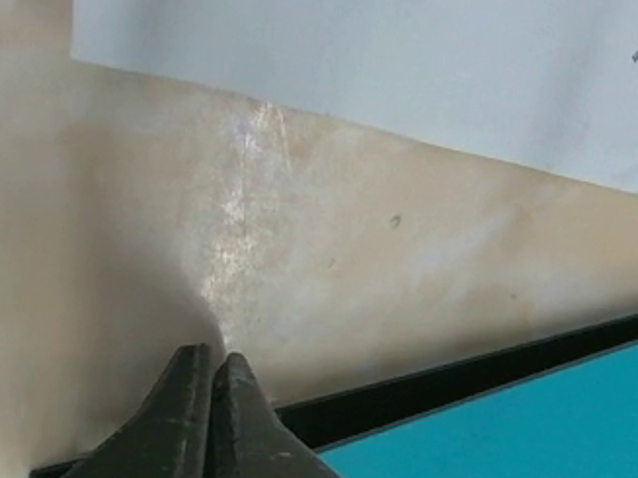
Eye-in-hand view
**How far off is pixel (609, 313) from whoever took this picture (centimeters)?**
18.6 centimetres

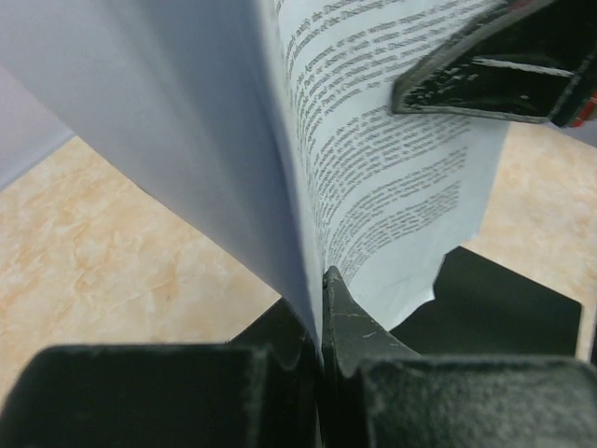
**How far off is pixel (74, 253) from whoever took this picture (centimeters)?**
47.4 centimetres

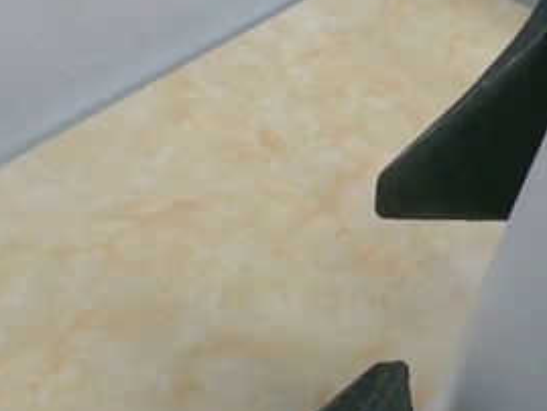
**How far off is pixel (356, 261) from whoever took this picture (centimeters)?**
45.1 centimetres

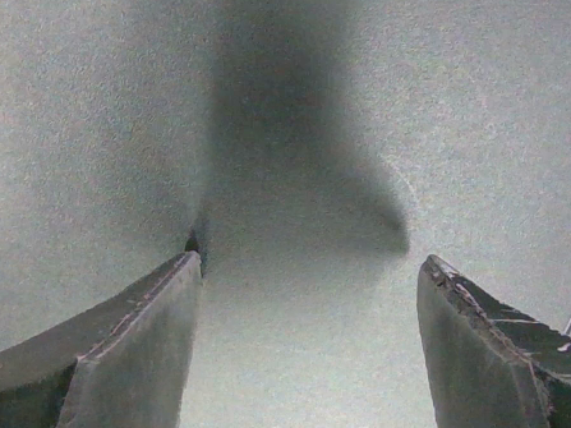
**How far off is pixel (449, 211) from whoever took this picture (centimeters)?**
15.7 centimetres

